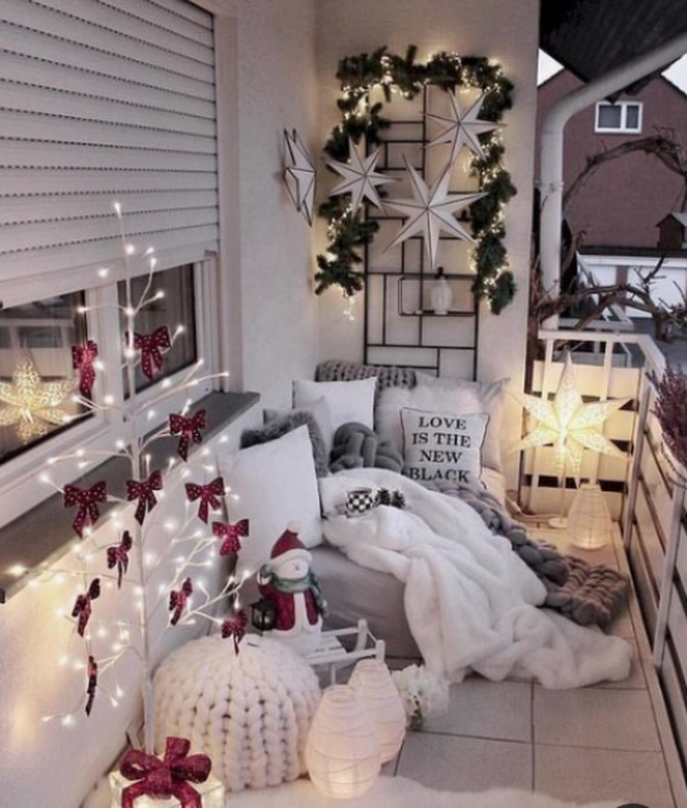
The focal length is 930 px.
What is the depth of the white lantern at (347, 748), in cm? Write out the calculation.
Endpoints: (342, 684), (342, 799)
Actual size: about 28.2 cm
Apparent size = 799 - 684 = 115 px
Distance = focal length * actual size / apparent size = 930 * 28.2 / 115 = 228.1 cm
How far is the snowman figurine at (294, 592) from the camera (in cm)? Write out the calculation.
Endpoints: (298, 534), (282, 641)
Actual size: about 31.6 cm
Apparent size = sqrt((298 - 282)^2 + (641 - 534)^2) = 108 px
Distance = focal length * actual size / apparent size = 930 * 31.6 / 108 = 272.1 cm
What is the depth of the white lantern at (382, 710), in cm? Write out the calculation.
Endpoints: (359, 661), (397, 754)
Actual size: about 26.2 cm
Apparent size = sqrt((397 - 359)^2 + (754 - 661)^2) = 100 px
Distance = focal length * actual size / apparent size = 930 * 26.2 / 100 = 243.7 cm
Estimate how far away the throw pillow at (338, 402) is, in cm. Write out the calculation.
Endpoints: (292, 404), (375, 401)
Actual size: about 35.7 cm
Apparent size = sqrt((375 - 292)^2 + (404 - 401)^2) = 83 px
Distance = focal length * actual size / apparent size = 930 * 35.7 / 83 = 400.0 cm
